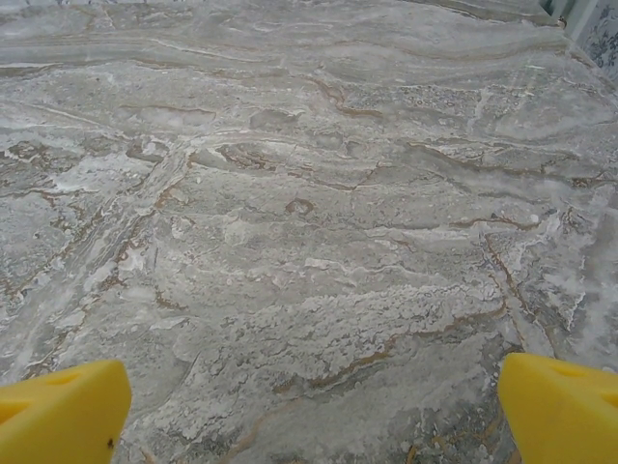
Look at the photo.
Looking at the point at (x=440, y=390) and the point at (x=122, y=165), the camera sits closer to the point at (x=440, y=390).
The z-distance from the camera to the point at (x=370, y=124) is 244 millimeters.
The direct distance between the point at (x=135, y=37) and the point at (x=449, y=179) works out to 284 millimeters.
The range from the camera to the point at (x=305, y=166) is 221 millimeters.
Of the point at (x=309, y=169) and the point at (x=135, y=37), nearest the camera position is the point at (x=309, y=169).
